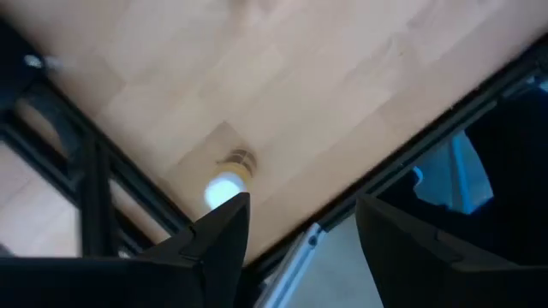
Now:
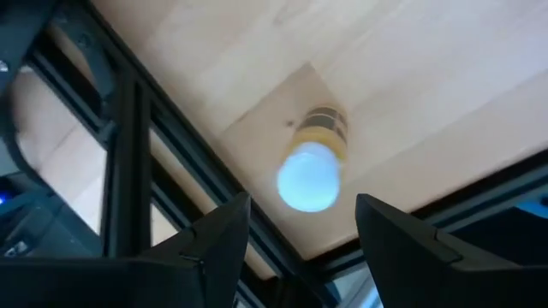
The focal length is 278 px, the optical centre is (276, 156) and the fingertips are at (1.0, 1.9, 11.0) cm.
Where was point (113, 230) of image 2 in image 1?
[92, 252]
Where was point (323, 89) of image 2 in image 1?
[237, 137]
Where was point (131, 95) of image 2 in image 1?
[93, 152]
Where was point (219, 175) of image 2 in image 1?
[165, 206]
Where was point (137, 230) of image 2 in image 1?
[111, 252]
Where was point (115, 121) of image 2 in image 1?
[81, 175]
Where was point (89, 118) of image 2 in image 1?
[53, 174]
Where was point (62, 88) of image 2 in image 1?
[27, 151]
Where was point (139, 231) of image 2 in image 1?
[113, 253]
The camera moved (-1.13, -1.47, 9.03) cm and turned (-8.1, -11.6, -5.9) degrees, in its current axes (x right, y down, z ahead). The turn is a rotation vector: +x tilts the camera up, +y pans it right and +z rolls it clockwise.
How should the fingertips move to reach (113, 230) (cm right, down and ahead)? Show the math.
Same point in image 1: (92, 252)
Lens distortion: small
Corrected for the turn = (92, 252) rotated by (8.1, 11.6, 5.9) degrees = (163, 188)
Shift in x = 163 - 113 = 50 px
Pixels from centre = 163 - 276 = -113 px
Depth = (focal length · move right - pixels from centre · move ahead) / shift = (278 · (-1.13) - (-113) · 9.03) / 50 = (-314.14 - (-1020.39)) / 50 = 706.25 / 50 = 14.1 cm
Right of the camera = (x - centre x) · depth / focal length = (113 - 276) · 14.1 / 278 = -8.3 cm
Down from the camera = (y - centre y) · depth / focal length = (230 - 156) · 14.1 / 278 = 3.8 cm
From the fingertips = (right, down, depth) - fingertips = (-8.3, 3.8, 14.1) - (1.0, 1.9, 11.0) = (-9.3, 1.9, 3.1) cm
Between the fingers? no
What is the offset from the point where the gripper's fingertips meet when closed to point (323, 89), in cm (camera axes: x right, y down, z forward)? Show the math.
Same point in image 1: (237, 137)
Lens distortion: small
Corrected for the turn = (237, 137) rotated by (8.1, 11.6, 5.9) degrees = (298, 96)
Shift in x = 298 - 323 = -25 px
Pixels from centre = 298 - 276 = 22 px
Depth = (focal length · move right - pixels from centre · move ahead) / shift = (278 · (-1.13) - 22 · 9.03) / (-25) = (-314.14 - 198.66) / (-25) = -512.8 / (-25) = 20.5 cm
Right of the camera = (x - centre x) · depth / focal length = (323 - 276) · 20.5 / 278 = 3.5 cm
Down from the camera = (y - centre y) · depth / focal length = (89 - 156) · 20.5 / 278 = -4.9 cm
From the fingertips = (right, down, depth) - fingertips = (3.5, -4.9, 20.5) - (1.0, 1.9, 11.0) = (2.5, -6.8, 9.5) cm
Between the fingers? no
